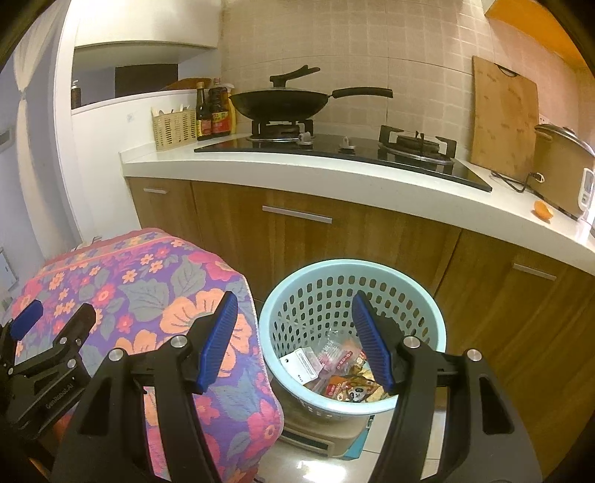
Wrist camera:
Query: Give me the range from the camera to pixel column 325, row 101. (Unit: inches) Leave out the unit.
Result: 22.9
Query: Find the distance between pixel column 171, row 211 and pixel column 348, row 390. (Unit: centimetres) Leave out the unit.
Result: 65.1
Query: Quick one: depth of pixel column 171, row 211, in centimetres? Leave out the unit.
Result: 61.7
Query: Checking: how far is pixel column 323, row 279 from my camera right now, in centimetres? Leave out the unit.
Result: 40.6
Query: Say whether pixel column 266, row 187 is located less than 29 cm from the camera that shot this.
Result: No.
